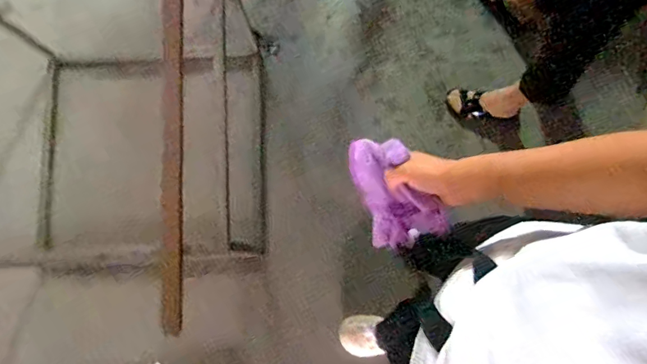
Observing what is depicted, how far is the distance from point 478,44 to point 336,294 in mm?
900

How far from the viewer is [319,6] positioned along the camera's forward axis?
1522mm

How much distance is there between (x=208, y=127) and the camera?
1.194m

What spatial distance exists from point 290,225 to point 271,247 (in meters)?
0.093

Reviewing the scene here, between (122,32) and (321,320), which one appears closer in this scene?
(321,320)

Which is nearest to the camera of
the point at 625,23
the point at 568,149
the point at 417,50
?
the point at 568,149

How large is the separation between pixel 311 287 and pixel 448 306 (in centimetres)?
93.1

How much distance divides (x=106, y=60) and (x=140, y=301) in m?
0.834

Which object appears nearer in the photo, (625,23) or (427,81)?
(625,23)

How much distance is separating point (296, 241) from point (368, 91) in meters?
0.546

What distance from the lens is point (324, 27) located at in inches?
58.85

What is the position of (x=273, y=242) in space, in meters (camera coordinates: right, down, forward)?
(-0.149, 0.181, 1.341)

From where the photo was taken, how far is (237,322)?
4.340 feet

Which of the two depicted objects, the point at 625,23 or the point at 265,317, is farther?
the point at 265,317

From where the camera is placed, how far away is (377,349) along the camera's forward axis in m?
1.221

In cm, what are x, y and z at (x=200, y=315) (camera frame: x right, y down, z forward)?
(-36.1, 39.1, 132.3)

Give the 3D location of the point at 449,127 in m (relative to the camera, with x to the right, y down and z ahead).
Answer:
(0.403, -0.175, 1.403)

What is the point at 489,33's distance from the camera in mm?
1364

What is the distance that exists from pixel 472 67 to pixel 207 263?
3.271ft

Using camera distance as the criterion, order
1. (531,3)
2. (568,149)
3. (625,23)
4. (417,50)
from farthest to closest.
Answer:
(417,50) → (531,3) → (625,23) → (568,149)

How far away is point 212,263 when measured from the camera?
1273 mm

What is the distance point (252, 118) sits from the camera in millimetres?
1336

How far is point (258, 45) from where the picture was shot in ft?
4.560
